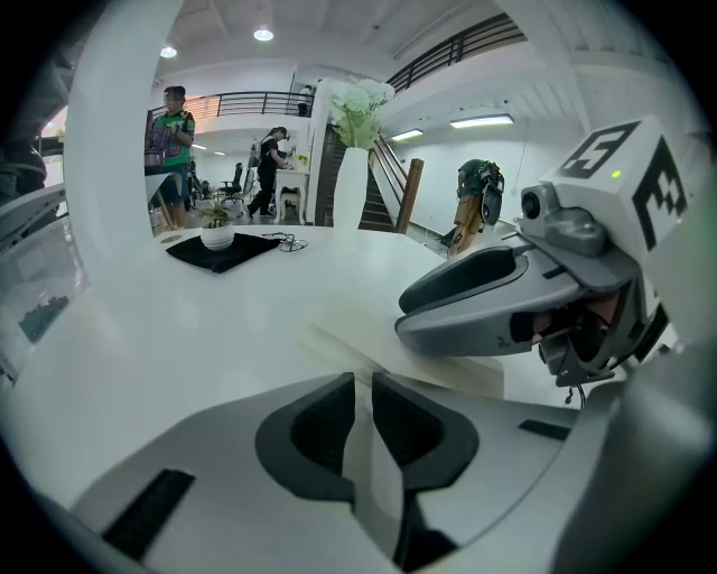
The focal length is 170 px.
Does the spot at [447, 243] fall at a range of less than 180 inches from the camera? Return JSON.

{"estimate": true}

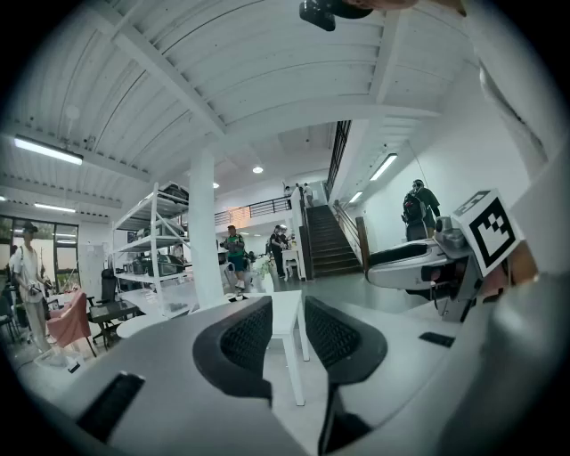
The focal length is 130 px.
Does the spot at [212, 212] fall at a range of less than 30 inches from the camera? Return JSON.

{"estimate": false}

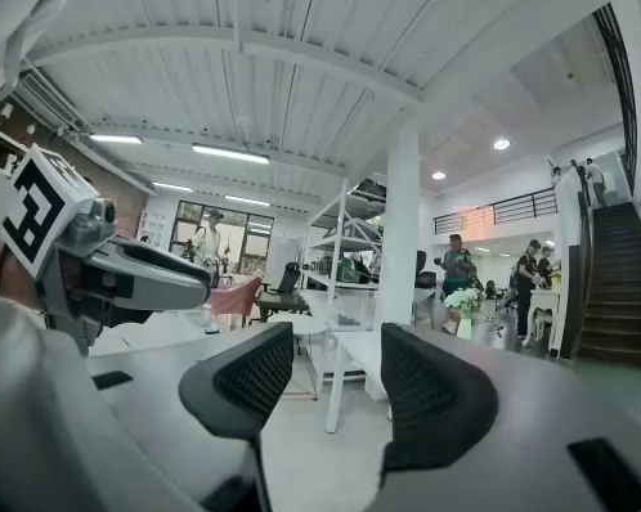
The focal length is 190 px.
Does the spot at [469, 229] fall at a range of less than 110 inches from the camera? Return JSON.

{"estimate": false}

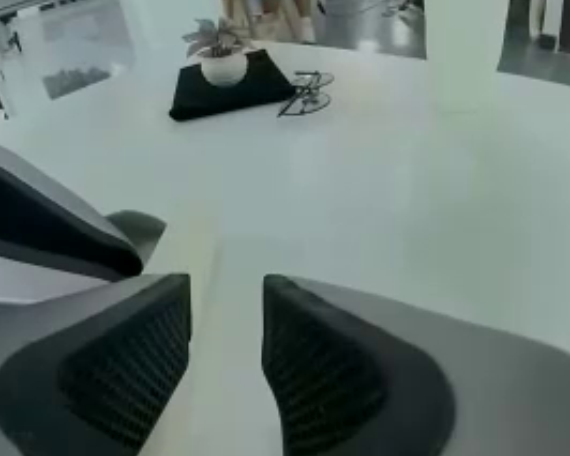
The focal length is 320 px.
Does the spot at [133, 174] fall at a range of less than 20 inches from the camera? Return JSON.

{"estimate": true}

